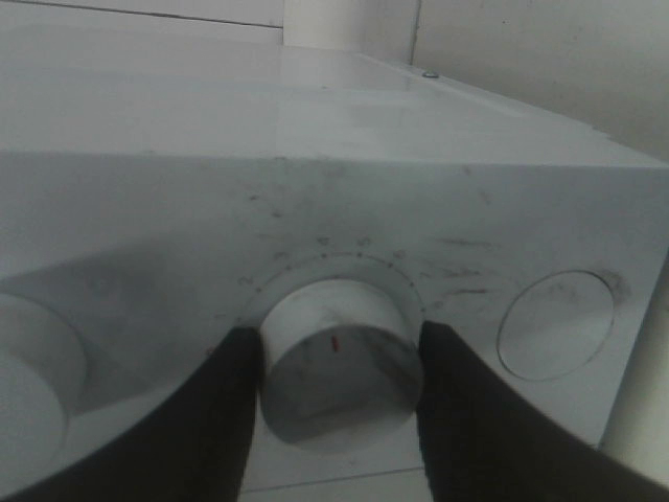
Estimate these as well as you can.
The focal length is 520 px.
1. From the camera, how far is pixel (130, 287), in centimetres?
11.0 centimetres
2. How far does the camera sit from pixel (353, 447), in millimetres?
116 millimetres
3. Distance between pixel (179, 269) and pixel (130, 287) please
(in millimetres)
11 millimetres
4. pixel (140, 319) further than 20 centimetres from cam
No
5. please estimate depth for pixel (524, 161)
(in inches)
4.9 inches
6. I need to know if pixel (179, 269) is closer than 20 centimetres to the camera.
Yes
